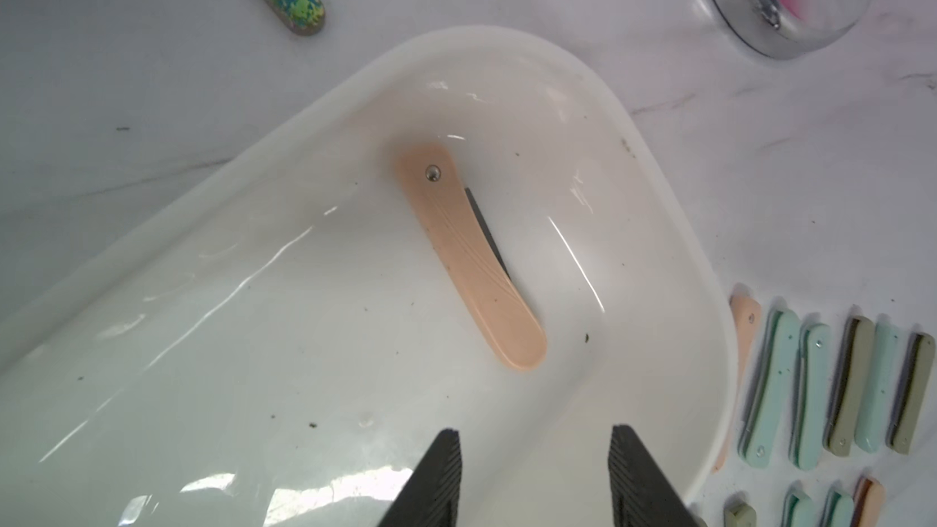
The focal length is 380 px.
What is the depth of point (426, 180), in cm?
14.6
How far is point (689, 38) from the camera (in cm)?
20.5
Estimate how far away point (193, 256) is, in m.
0.119
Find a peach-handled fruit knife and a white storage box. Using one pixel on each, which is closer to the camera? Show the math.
Peach-handled fruit knife: pixel (469, 259), depth ≈ 15.4 cm
White storage box: pixel (224, 357), depth ≈ 12.5 cm
Compare the depths: 12.5 < 15.4
Closer: white storage box
